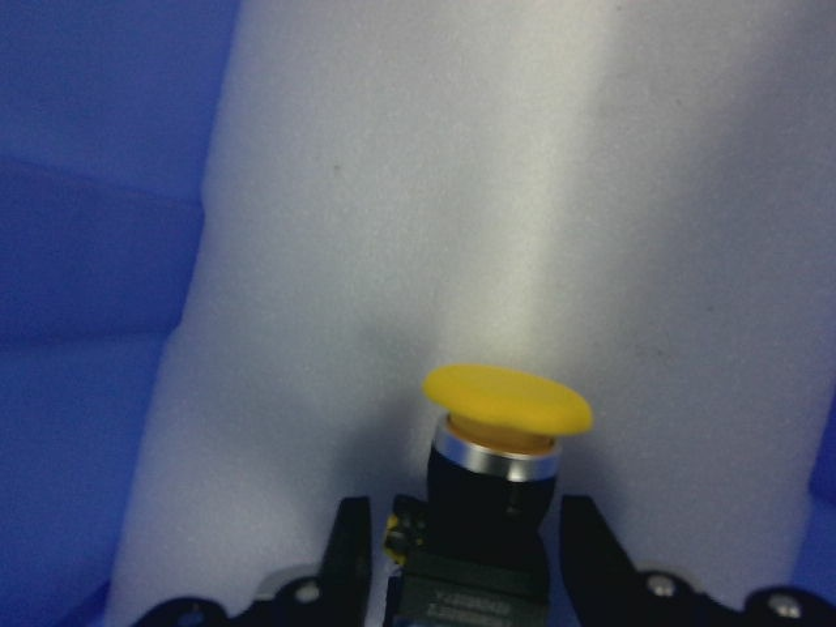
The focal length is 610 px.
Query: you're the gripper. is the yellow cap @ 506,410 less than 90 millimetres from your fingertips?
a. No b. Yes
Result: b. Yes
